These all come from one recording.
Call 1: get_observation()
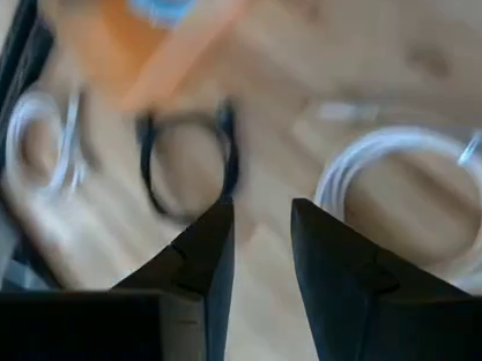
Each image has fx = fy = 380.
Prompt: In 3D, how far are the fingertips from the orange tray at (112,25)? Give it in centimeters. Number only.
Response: 41.3

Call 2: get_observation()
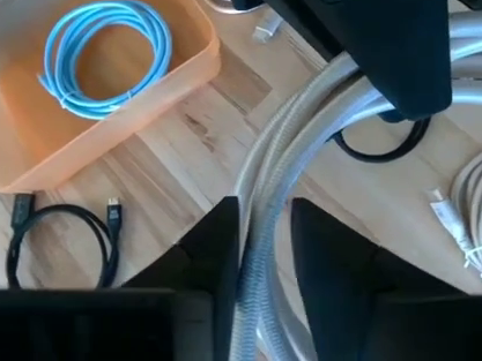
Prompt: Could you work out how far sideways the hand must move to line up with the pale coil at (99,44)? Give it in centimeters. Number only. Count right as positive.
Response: -16.6

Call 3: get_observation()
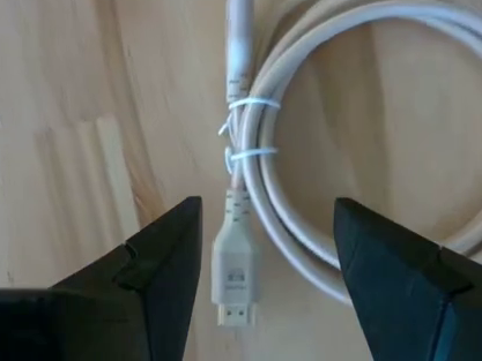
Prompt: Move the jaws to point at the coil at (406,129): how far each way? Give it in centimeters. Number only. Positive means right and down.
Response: [6.9, -0.8]

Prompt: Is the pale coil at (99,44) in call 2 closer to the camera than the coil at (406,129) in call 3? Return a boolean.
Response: false

